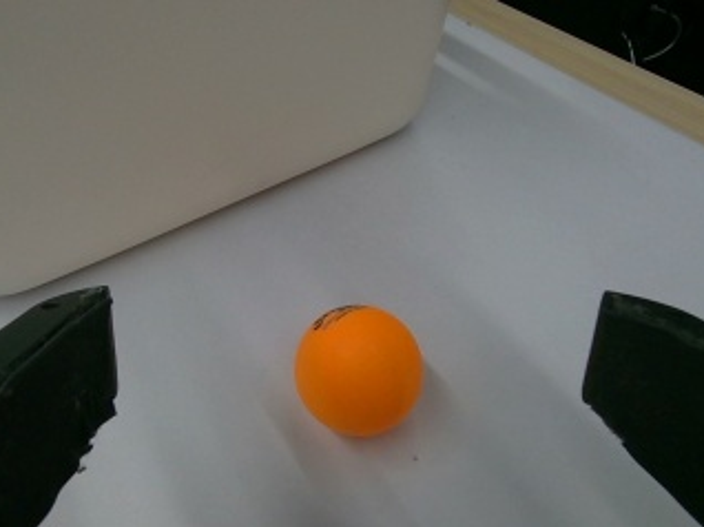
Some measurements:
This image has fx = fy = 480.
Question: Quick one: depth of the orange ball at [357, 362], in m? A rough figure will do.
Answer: 0.14 metres

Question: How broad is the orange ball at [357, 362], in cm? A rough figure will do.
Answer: 4 centimetres

